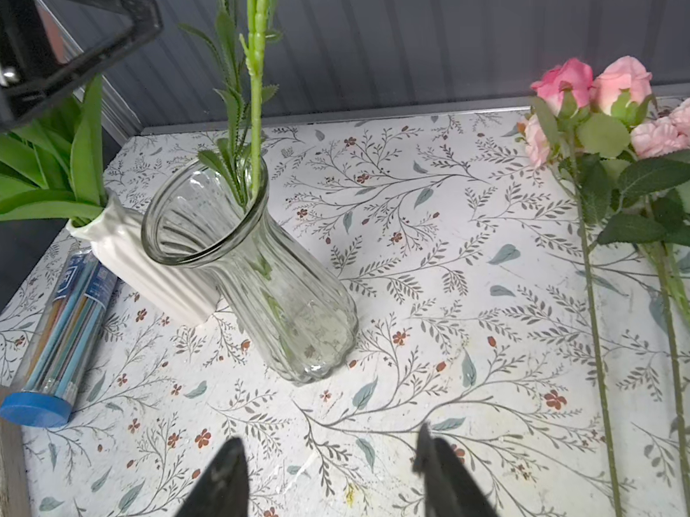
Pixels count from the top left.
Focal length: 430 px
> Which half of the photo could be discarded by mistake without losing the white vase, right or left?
Right.
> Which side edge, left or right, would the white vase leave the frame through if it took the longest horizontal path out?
Right.
